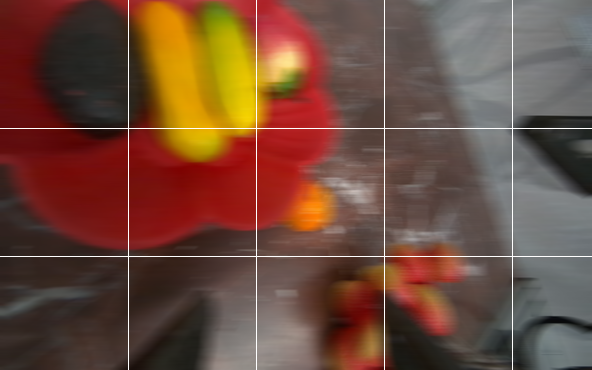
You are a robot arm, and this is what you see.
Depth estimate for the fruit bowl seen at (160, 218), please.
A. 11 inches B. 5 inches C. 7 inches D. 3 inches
B
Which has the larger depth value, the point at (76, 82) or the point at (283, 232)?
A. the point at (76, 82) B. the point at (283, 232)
B
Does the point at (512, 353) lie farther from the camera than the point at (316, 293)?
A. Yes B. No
A
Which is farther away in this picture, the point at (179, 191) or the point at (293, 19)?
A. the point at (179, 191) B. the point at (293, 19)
B
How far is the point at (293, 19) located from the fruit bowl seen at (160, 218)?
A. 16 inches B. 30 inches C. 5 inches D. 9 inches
D
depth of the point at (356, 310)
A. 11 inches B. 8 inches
B
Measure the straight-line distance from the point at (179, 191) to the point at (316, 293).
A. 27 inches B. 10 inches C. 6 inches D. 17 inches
C
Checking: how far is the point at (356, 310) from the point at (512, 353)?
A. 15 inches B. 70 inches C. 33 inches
A
